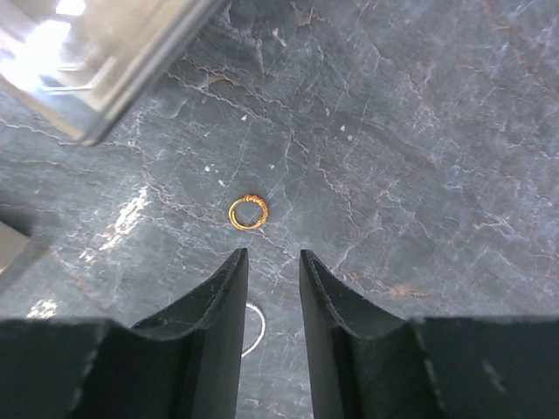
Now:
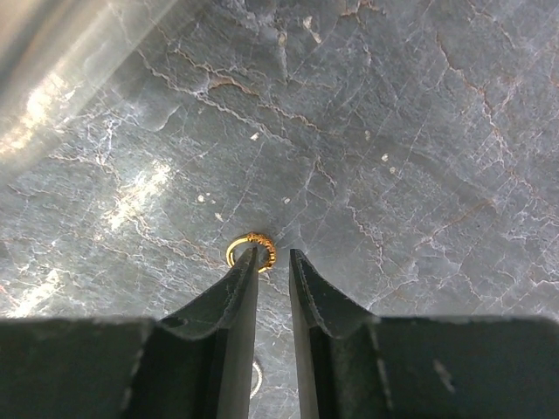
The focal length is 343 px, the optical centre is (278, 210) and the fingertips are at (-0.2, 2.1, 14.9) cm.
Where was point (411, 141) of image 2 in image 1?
[361, 114]
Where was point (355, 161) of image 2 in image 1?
[320, 133]
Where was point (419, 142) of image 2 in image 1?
[367, 115]
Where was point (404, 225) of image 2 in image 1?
[365, 182]
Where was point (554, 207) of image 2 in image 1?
[479, 160]
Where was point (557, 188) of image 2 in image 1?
[478, 144]
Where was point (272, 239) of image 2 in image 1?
[263, 198]
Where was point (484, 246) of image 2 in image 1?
[430, 196]
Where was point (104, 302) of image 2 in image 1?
[135, 261]
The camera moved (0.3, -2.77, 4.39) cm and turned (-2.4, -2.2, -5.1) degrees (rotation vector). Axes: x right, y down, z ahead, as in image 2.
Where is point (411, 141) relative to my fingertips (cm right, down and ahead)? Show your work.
In image 1: (361, 114)
Lens distortion: small
With the camera's turn undone = (361, 114) rotated by (2.4, 2.2, 5.1) degrees = (385, 106)
Disparity in y = 106 − 141 = -35 px
Pixels from centre = 106 − 210 = -104 px
Depth = (focal length × move down − pixels from centre × move ahead) ÷ disparity = (343 × (-2.77) − (-104) × 4.39) ÷ (-35) = (-950.11 − (-456.56)) ÷ (-35) = -493.55 ÷ (-35) = 14.1 cm
Right of the camera = (x − centre x) × depth ÷ focal length = (411 − 278) × 14.1 ÷ 343 = 5.5 cm
Down from the camera = (y − centre y) × depth ÷ focal length = (141 − 210) × 14.1 ÷ 343 = -2.8 cm
From the fingertips = (right, down, depth) − fingertips = (5.5, -2.8, 14.1) − (-0.2, 2.1, 14.9) = (5.7, -4.9, -0.8) cm
Between the fingers? no
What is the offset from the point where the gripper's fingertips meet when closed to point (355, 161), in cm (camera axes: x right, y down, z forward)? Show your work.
In image 1: (320, 133)
Lens distortion: small
With the camera's turn undone = (320, 133) rotated by (2.4, 2.2, 5.1) degrees = (341, 122)
Disparity in y = 122 − 161 = -39 px
Pixels from centre = 122 − 210 = -88 px
Depth = (focal length × move down − pixels from centre × move ahead) ÷ disparity = (343 × (-2.77) − (-88) × 4.39) ÷ (-39) = (-950.11 − (-386.32)) ÷ (-39) = -563.79 ÷ (-39) = 14.5 cm
Right of the camera = (x − centre x) × depth ÷ focal length = (355 − 278) × 14.5 ÷ 343 = 3.3 cm
Down from the camera = (y − centre y) × depth ÷ focal length = (161 − 210) × 14.5 ÷ 343 = -2.1 cm
From the fingertips = (right, down, depth) − fingertips = (3.3, -2.1, 14.5) − (-0.2, 2.1, 14.9) = (3.5, -4.2, -0.4) cm
Between the fingers? no
